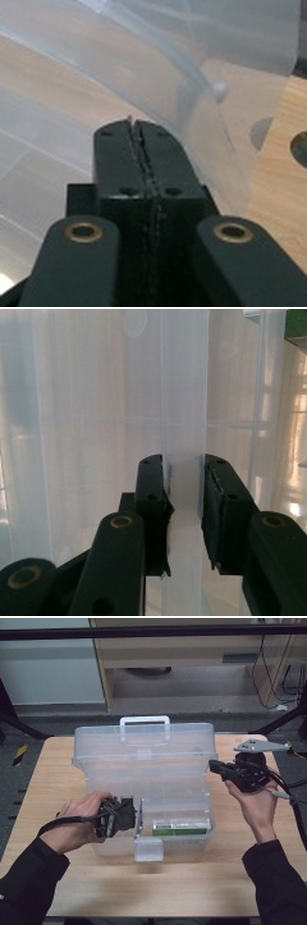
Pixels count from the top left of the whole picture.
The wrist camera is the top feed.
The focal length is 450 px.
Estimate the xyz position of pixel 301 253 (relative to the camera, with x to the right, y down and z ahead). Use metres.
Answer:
(0.102, 0.070, 0.339)

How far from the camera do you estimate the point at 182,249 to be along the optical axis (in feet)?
0.282

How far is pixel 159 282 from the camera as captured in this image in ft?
0.286

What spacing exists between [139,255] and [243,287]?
0.087ft

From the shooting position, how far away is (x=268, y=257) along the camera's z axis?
2.75 inches

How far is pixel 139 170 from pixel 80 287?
37 mm

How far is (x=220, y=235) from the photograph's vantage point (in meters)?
0.076

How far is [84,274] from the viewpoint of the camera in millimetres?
63

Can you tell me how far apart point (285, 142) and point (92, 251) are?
0.364 meters

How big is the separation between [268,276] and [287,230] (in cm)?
29.8

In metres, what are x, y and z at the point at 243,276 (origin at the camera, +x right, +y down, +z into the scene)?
(0.012, 0.017, 0.065)

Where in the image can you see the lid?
[49, 5]

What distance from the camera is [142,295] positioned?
87 mm

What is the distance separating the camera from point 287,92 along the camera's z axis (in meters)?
0.454

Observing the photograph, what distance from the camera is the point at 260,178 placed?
38.3 centimetres
